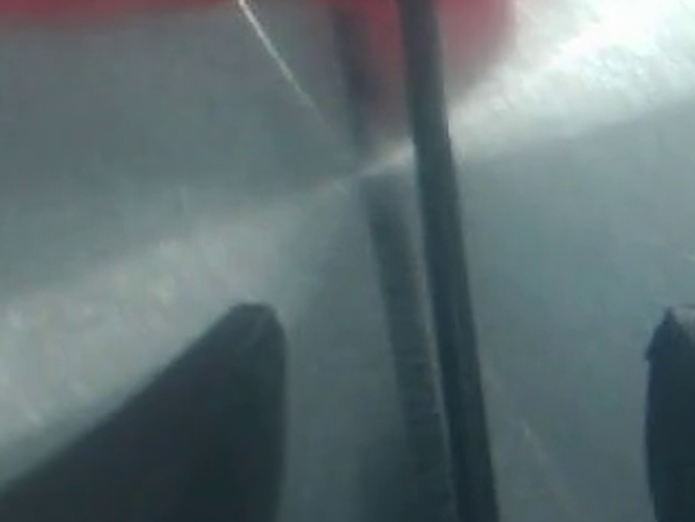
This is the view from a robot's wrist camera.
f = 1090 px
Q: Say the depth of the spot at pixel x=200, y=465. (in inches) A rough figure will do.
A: 4
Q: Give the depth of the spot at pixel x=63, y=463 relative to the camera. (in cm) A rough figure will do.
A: 9
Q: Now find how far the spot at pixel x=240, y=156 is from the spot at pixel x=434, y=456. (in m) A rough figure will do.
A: 0.05
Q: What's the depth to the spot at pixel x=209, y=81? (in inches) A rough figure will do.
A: 6
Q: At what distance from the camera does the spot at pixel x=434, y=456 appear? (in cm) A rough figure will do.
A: 15
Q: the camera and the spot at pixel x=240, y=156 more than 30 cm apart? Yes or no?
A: no
